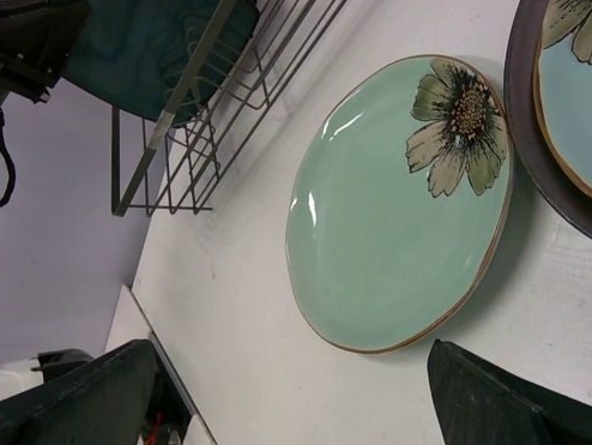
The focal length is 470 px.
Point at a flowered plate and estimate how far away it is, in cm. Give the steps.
Location: (403, 187)
Opposite edges: (350, 349), (447, 57)
Size in pixels = √((447 − 350)² + (349 − 57)²) = 308 px
Real size ≈ 18.9 cm
Distance from the camera = focal length × real size / size in pixels = 470 × 18.9 / 308 = 28.8 cm
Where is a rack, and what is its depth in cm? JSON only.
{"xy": [294, 23], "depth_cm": 47.0}
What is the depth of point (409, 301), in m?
0.300
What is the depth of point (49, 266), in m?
0.767
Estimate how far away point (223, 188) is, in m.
0.560
